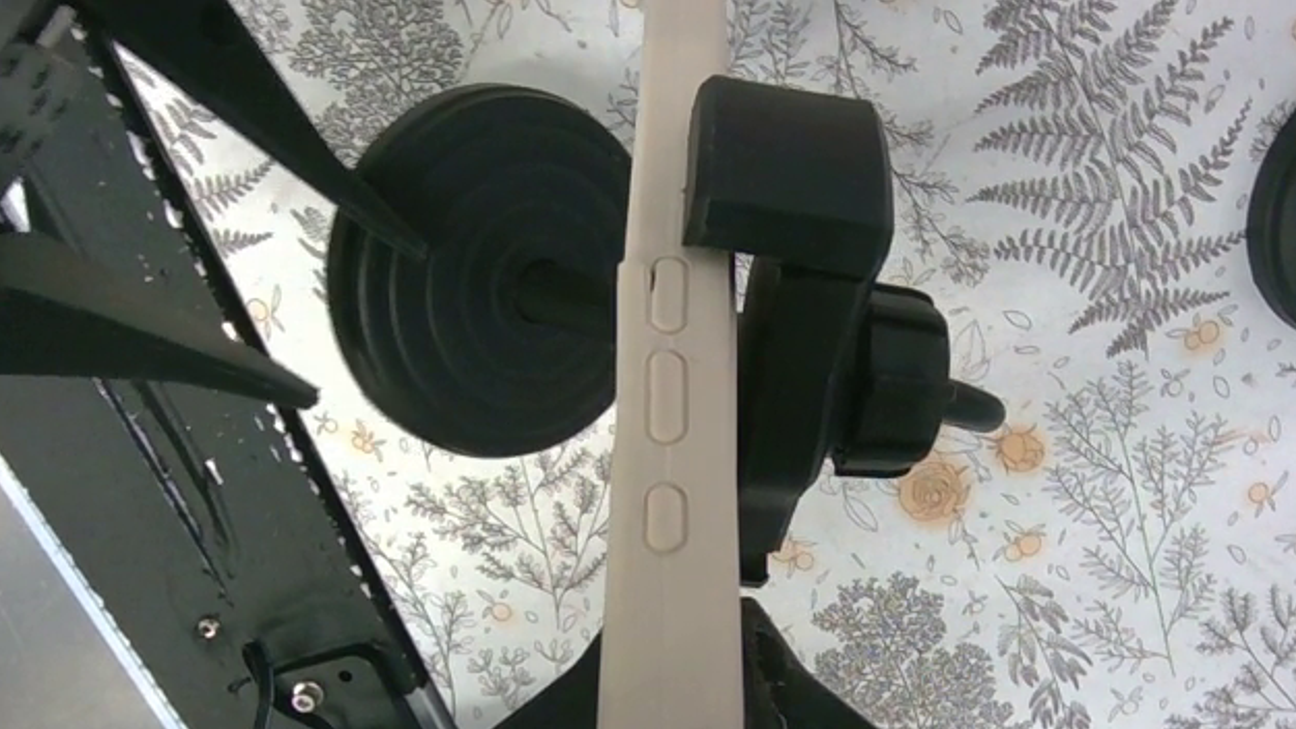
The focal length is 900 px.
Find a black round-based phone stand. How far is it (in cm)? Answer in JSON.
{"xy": [497, 162], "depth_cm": 25.3}
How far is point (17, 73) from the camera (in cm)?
16.6
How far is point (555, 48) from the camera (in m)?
0.309
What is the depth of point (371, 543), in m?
0.389
